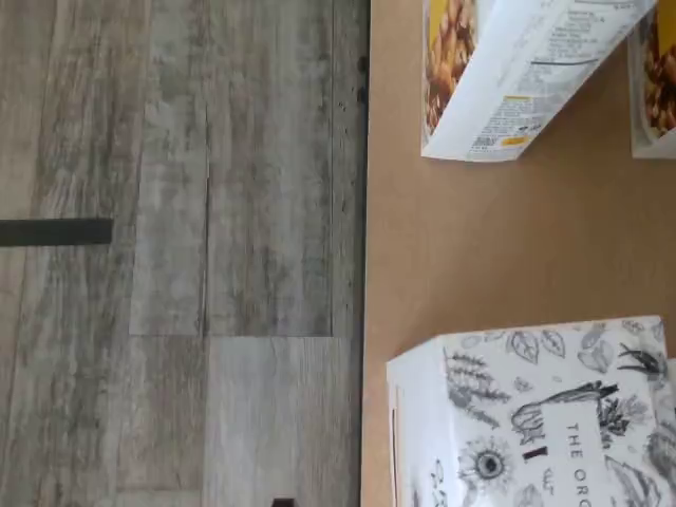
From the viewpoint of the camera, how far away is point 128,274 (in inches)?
17.03

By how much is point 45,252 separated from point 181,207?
9.4 cm

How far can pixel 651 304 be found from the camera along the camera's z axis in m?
0.37

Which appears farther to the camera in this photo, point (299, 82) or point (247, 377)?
point (299, 82)

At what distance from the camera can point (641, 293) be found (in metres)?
0.37

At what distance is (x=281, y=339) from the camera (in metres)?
0.43

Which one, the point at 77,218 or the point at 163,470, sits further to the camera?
the point at 77,218

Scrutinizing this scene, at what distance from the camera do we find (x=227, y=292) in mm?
434

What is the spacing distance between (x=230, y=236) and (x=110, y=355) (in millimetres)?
111

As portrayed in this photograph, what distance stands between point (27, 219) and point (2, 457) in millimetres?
157

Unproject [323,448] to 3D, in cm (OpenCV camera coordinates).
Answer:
(-1.5, 12.0, 41.8)

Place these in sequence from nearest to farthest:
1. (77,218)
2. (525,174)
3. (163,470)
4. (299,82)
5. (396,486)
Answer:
(396,486)
(525,174)
(163,470)
(77,218)
(299,82)

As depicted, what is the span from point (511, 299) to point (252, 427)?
18.6 cm

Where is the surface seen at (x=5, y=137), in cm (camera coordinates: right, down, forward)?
(-23.9, -8.9, 44.9)

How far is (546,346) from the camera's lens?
0.18 metres

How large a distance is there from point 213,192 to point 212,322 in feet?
0.30

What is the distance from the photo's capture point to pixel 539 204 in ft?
1.24

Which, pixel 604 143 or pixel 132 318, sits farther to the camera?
pixel 132 318

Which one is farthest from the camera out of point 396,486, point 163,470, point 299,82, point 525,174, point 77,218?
point 299,82

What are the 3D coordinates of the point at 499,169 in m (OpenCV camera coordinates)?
(0.091, -0.057, 0.380)

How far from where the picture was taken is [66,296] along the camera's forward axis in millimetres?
428

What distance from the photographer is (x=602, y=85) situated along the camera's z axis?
1.288 ft

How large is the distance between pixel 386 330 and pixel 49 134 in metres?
0.28
